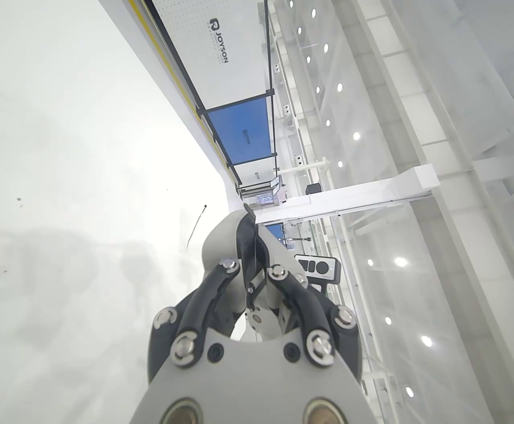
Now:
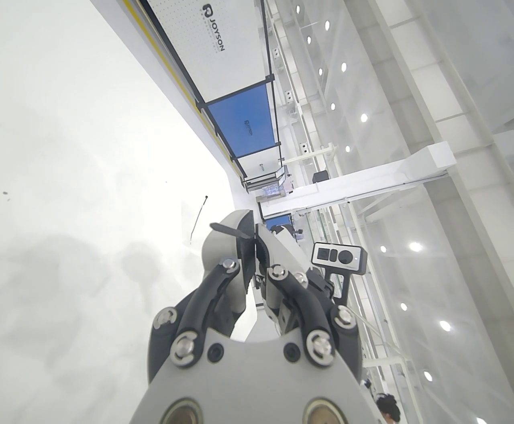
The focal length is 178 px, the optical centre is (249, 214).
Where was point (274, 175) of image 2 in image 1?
[269, 184]
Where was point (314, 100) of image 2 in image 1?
[311, 116]
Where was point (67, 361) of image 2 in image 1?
[66, 358]
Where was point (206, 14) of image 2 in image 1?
[213, 27]
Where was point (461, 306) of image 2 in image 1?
[441, 322]
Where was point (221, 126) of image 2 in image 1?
[219, 133]
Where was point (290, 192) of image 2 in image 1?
[284, 201]
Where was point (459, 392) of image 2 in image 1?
[439, 408]
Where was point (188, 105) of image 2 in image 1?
[189, 111]
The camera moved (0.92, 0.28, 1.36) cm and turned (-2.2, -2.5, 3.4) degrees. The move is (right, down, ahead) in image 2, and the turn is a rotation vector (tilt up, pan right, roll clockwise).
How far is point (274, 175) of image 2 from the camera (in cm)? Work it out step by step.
Same point in image 1: (269, 184)
Lens distortion: small
Corrected for the turn = (269, 184) rotated by (2.2, 2.5, -3.4) degrees = (275, 175)
Parallax in x = 275 − 274 = 1 px, too small to triangulate
Estimated depth ≈ 318.4 cm
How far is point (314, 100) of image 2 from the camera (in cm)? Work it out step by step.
Same point in image 1: (311, 116)
Lens distortion: small
Corrected for the turn = (311, 116) rotated by (2.2, 2.5, -3.4) degrees = (315, 101)
Parallax in x = 315 − 314 = 1 px, too small to triangulate
Estimated depth ≈ 471.7 cm
